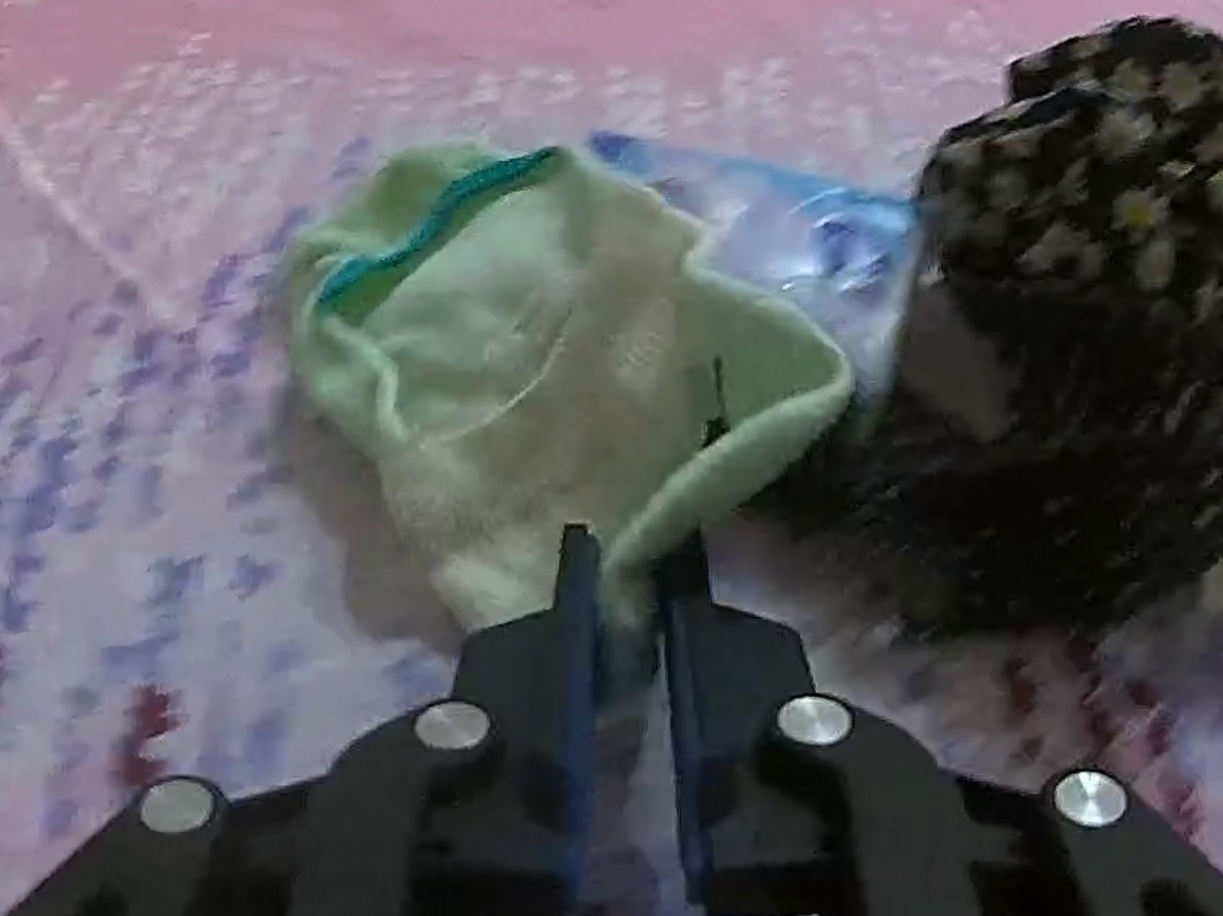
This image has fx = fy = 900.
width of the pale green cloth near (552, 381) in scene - 65 mm
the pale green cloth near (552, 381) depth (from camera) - 134 mm
